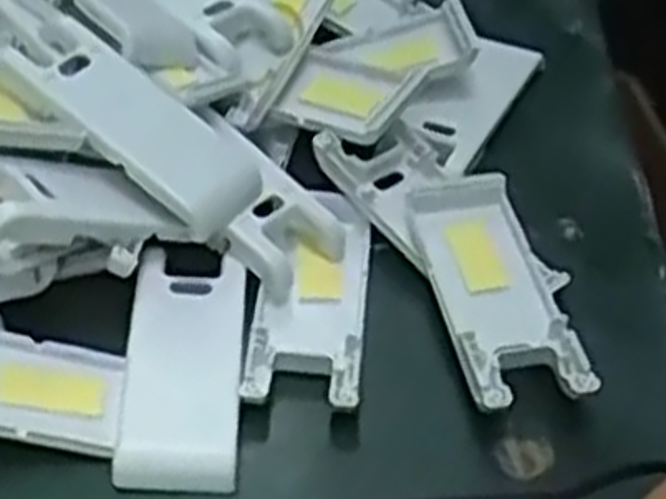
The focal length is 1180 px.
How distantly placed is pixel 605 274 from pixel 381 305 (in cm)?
8.5

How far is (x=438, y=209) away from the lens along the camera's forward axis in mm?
445

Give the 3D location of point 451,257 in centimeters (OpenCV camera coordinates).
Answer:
(4.2, 0.3, 42.4)

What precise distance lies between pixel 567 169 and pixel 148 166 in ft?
0.553

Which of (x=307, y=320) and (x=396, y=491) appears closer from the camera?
(x=396, y=491)

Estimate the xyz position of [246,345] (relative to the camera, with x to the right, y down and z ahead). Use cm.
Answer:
(-3.0, 3.3, 40.1)

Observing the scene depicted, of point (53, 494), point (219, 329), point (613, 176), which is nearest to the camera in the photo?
point (53, 494)

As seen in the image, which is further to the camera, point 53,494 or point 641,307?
point 641,307

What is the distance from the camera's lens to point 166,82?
0.444 meters

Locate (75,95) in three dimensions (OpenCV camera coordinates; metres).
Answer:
(-0.092, -0.055, 0.421)

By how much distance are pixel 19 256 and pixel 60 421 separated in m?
0.056

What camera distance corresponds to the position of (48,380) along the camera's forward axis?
0.387m

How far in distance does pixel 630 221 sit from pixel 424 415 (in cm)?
12.2

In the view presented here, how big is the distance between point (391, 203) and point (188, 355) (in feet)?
0.328

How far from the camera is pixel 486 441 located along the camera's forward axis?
388mm

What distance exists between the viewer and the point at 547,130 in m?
0.511

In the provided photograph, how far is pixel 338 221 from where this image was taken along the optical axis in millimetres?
443

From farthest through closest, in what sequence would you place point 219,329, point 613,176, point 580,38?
point 580,38, point 613,176, point 219,329

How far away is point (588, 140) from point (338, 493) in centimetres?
19.1

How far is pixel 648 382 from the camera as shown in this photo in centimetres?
39.2

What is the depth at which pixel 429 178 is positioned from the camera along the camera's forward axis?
461mm

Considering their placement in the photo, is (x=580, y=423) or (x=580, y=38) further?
(x=580, y=38)

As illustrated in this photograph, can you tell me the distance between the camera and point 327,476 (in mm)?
379
